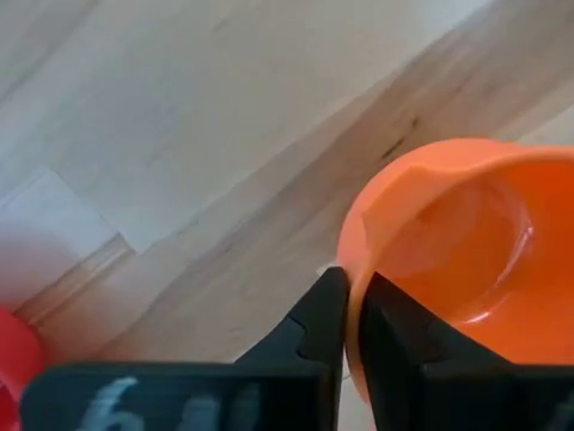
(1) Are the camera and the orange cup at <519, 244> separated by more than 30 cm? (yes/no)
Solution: no
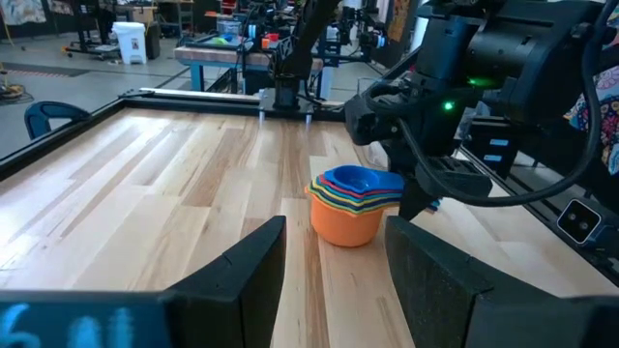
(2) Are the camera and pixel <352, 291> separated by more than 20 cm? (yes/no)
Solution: yes
